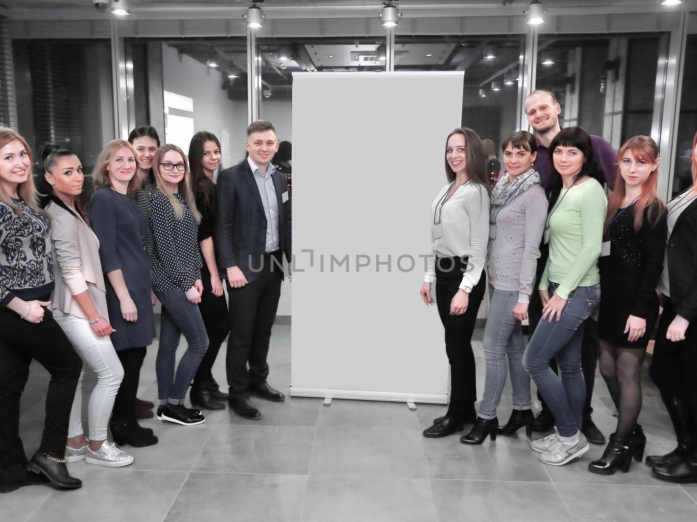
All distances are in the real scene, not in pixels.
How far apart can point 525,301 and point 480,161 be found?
27.7 inches

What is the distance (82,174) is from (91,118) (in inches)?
140

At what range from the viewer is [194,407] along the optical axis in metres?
3.30

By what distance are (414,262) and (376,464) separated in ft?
3.73

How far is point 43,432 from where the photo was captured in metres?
2.49

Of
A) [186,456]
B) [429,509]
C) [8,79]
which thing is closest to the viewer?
[429,509]

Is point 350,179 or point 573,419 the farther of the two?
point 350,179

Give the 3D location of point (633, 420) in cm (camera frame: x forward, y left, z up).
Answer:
(247, -129, -72)

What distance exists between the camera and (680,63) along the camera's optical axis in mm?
5075

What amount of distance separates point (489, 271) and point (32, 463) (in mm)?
2247

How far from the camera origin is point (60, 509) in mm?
2237

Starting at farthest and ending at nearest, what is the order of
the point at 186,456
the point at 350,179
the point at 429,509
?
the point at 350,179
the point at 186,456
the point at 429,509

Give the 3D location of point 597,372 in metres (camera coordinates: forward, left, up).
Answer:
(4.10, -1.87, -0.84)

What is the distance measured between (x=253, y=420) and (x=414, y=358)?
99cm

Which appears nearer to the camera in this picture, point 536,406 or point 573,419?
point 573,419

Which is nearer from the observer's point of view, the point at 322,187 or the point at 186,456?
the point at 186,456

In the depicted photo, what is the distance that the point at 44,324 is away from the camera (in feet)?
7.41

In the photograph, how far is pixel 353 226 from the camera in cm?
320

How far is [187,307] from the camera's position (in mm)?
2924

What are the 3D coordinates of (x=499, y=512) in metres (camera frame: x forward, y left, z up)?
(2.21, -0.61, -1.02)

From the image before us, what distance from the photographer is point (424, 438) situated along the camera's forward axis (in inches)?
113

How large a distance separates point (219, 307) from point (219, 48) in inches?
134

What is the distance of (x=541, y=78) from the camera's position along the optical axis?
530 centimetres
